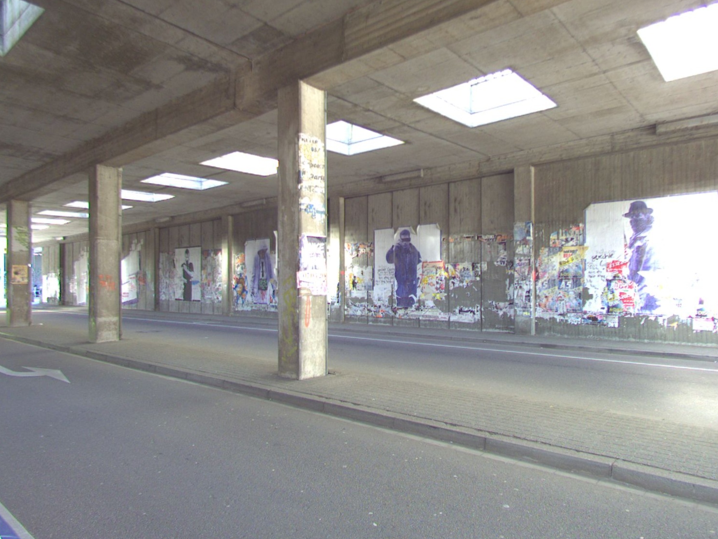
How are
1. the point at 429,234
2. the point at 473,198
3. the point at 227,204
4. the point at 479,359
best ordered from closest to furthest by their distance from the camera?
the point at 479,359
the point at 473,198
the point at 429,234
the point at 227,204

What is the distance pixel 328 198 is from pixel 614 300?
8.22 m

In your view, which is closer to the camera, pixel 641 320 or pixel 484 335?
pixel 641 320

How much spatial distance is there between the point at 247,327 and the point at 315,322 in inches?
468

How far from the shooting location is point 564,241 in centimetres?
1242

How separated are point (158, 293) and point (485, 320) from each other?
772 inches

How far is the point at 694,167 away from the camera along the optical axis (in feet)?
34.8

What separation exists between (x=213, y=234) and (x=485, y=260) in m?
14.3

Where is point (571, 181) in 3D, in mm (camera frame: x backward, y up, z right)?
(-12321, 2187, 5447)

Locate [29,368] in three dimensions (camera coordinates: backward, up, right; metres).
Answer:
(-8.84, -1.75, -5.98)

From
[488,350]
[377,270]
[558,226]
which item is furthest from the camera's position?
[377,270]

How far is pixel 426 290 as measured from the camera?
15.2 metres

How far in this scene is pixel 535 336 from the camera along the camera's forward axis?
41.8ft

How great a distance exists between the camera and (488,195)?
13.9 metres

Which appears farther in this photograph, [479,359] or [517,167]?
[517,167]

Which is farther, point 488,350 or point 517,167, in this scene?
point 517,167

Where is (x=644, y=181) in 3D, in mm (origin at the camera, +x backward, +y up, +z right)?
(-11245, 2001, 6703)

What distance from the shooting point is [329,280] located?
7114 mm

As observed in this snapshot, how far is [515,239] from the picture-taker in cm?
1310

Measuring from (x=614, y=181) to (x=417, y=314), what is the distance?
672 cm

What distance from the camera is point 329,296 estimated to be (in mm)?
7064

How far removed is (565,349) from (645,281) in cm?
244

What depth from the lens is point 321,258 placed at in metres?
6.89
